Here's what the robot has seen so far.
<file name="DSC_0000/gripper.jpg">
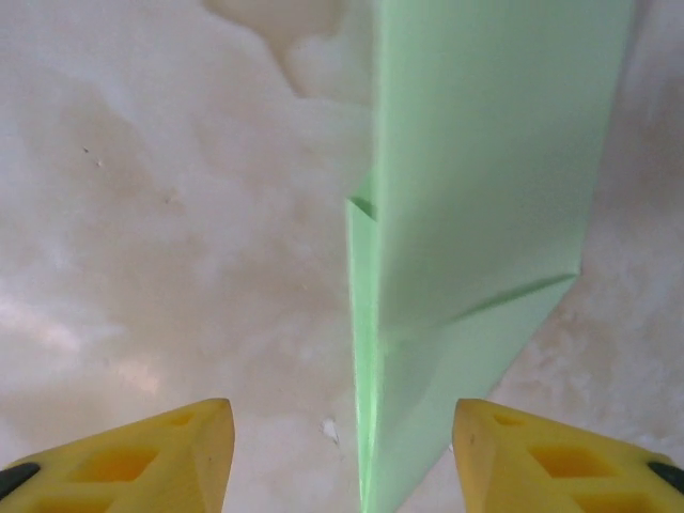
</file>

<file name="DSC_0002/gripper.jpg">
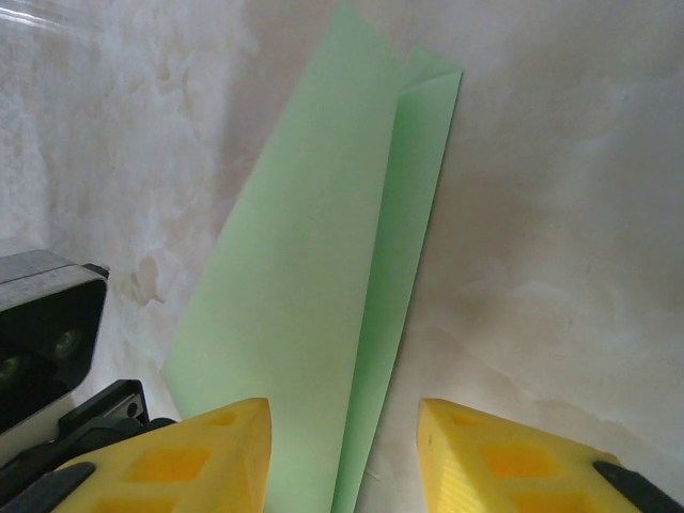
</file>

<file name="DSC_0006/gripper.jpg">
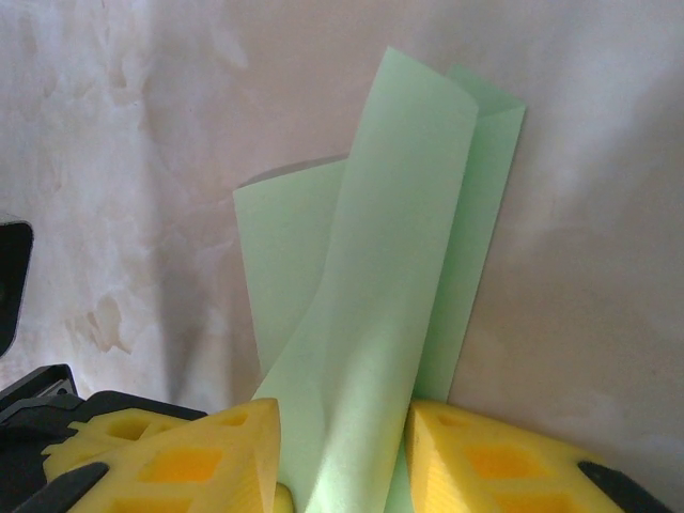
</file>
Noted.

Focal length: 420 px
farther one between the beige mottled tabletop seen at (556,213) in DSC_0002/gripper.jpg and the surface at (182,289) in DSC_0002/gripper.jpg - the surface at (182,289) in DSC_0002/gripper.jpg
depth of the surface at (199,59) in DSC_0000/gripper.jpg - 9.4 cm
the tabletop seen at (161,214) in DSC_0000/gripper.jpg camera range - 10.1 cm
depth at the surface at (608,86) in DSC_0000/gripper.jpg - 14.3 cm
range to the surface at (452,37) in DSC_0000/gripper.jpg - 11.5 cm
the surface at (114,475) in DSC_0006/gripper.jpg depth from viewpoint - 6.1 cm
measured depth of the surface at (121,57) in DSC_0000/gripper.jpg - 8.8 cm
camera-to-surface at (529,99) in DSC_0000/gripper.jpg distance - 13.2 cm
